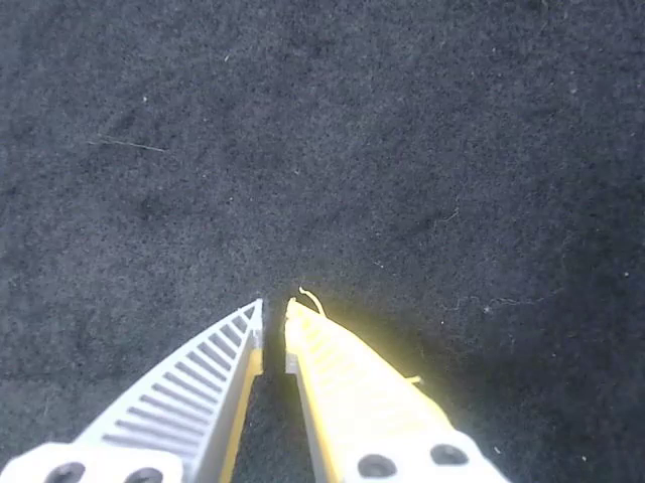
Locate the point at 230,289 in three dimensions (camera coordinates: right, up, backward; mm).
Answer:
(-23, -16, -132)

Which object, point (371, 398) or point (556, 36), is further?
point (556, 36)

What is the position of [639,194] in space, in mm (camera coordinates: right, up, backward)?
(92, 11, -129)

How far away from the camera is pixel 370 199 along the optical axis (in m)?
0.131

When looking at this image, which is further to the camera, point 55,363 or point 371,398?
point 55,363

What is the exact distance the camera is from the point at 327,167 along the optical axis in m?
0.132

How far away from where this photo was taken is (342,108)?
0.434 ft

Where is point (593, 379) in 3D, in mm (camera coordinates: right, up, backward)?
(75, -39, -123)

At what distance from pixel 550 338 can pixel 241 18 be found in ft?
0.418

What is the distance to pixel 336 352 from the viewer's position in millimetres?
101

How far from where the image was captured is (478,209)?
130 mm

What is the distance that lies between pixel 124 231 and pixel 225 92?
5.1 centimetres

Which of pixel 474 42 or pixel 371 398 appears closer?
pixel 371 398

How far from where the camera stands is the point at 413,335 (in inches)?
4.88

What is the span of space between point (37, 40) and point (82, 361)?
0.099 metres

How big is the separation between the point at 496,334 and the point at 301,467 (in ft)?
0.214

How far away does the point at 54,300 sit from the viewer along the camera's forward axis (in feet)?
0.454

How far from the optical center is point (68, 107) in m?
0.141

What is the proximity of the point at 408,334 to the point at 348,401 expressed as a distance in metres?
0.042

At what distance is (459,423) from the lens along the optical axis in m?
0.123

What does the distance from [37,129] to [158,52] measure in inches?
1.74
